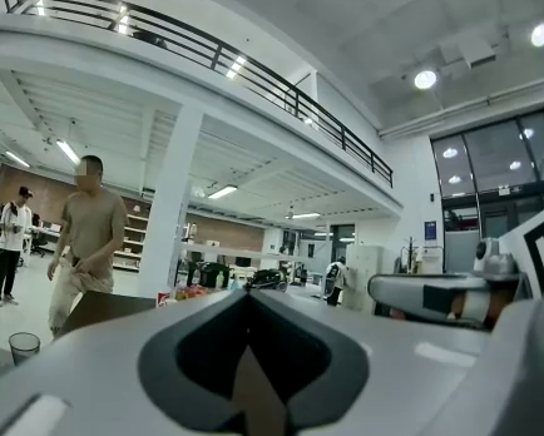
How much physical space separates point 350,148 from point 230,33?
3.830m

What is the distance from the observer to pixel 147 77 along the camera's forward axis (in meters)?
1.101

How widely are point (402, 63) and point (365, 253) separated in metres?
4.641

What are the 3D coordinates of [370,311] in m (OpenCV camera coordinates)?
(2.377, 2.240, 4.163)

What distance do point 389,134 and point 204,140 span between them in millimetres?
5139

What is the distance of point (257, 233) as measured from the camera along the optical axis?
6.103 meters

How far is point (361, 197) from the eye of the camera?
10.950 ft

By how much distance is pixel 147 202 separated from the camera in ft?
16.049

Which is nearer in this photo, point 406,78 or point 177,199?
point 177,199

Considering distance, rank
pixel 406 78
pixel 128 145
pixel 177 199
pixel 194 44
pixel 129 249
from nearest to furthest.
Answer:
pixel 177 199 < pixel 194 44 < pixel 128 145 < pixel 406 78 < pixel 129 249

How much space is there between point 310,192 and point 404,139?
350.4 cm

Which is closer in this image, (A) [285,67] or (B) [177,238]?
(B) [177,238]

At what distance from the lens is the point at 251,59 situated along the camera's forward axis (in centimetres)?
199.8

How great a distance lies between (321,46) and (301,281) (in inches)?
171.21

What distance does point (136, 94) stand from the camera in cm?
114.4

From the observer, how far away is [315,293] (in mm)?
2283

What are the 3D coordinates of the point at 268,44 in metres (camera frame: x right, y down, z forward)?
(0.047, -4.078, 3.446)

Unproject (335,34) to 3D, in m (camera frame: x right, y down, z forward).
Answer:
(1.376, -3.556, 2.726)

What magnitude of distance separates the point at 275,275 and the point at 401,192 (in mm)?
4473

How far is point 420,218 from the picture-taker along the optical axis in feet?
13.485

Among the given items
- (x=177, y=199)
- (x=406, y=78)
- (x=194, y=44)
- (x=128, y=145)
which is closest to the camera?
(x=177, y=199)

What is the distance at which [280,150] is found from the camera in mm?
2011

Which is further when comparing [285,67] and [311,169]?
[285,67]
